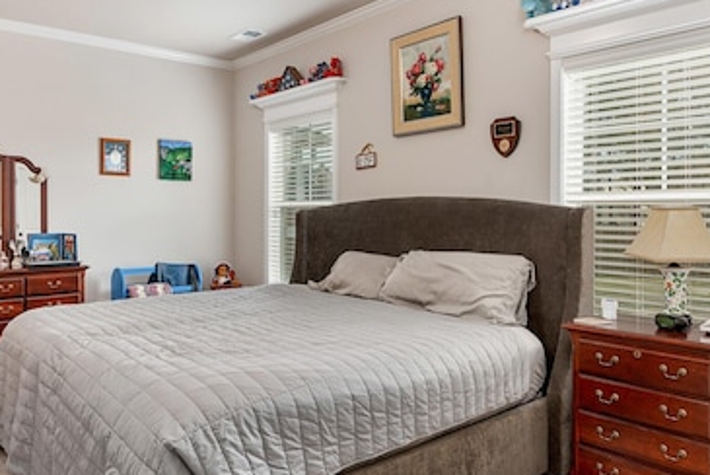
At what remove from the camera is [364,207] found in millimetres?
3899

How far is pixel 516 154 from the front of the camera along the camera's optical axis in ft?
10.8

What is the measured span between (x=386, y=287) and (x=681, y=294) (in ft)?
4.64

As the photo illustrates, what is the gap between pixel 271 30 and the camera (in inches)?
176

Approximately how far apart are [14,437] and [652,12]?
326 cm

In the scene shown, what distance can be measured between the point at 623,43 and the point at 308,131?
245 cm

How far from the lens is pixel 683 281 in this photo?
7.78 ft

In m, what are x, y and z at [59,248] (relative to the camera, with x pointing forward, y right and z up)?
(4.12, -2.18, -0.08)

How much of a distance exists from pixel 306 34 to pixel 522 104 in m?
2.00

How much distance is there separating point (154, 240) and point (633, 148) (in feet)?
12.1

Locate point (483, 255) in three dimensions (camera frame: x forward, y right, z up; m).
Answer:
(3.05, 0.64, -0.09)

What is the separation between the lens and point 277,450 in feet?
5.42

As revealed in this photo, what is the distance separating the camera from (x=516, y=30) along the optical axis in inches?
127

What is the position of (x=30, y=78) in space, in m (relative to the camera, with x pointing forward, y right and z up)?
(4.17, -2.47, 1.20)

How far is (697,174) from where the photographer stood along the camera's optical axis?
2647 mm

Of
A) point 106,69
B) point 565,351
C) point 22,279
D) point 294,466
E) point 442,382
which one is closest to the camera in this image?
point 294,466

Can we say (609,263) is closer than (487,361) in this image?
No

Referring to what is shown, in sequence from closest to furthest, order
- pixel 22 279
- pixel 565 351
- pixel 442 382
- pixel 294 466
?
pixel 294 466 < pixel 442 382 < pixel 565 351 < pixel 22 279

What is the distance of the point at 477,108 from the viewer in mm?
3434

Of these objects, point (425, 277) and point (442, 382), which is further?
point (425, 277)

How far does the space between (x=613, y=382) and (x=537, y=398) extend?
1.34ft

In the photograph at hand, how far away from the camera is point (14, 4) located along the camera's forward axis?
145 inches
